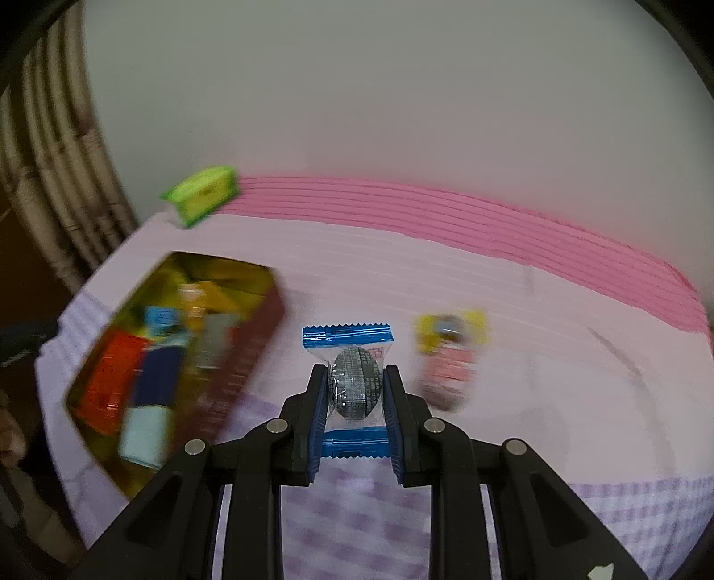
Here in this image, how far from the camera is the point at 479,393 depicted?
0.649 feet

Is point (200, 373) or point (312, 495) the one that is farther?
point (200, 373)

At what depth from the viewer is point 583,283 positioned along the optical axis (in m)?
0.267

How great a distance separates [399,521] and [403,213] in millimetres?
364

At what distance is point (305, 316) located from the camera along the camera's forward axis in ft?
0.875

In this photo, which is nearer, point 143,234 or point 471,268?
point 471,268

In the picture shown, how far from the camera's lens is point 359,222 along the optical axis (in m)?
0.367

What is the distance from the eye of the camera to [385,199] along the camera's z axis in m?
0.401

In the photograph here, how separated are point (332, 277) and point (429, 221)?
0.536 ft

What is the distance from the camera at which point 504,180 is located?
1.161 ft

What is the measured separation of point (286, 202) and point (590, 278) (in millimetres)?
477

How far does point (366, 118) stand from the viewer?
14.46 inches

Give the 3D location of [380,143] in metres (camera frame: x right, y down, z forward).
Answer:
(0.042, -0.258, 0.392)

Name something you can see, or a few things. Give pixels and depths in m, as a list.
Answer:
- gold tin (268,321): 0.240 m

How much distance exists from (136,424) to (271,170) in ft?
1.670

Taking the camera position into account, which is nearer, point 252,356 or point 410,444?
point 410,444

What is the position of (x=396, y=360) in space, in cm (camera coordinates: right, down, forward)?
(3.5, 4.9, 22.7)

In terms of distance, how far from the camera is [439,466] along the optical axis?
61 mm
